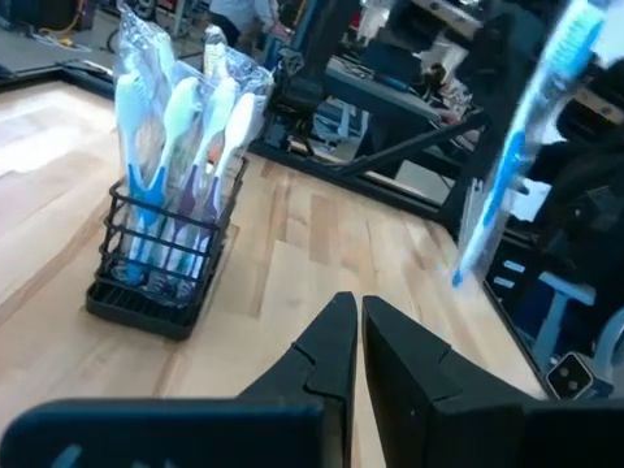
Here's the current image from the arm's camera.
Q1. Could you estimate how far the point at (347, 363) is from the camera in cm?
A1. 6.9 centimeters.

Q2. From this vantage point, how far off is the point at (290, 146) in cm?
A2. 75.2 centimeters.

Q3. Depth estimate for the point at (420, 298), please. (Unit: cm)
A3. 50.6 centimeters.

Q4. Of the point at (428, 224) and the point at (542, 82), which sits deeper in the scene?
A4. The point at (428, 224).

